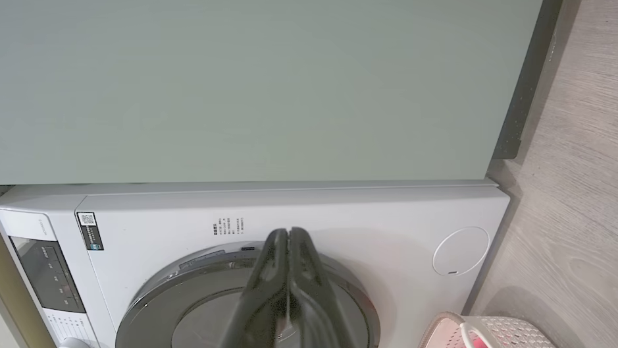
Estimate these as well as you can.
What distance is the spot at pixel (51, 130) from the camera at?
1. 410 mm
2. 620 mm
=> 1. 410 mm
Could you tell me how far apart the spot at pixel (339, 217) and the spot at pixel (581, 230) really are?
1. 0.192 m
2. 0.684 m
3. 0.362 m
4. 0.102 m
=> 3. 0.362 m
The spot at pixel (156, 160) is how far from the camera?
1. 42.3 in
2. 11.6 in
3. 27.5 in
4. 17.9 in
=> 4. 17.9 in
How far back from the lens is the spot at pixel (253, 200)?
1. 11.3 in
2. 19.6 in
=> 2. 19.6 in
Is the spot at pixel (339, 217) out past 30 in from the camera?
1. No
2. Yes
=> 1. No
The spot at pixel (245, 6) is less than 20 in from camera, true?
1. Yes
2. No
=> 1. Yes
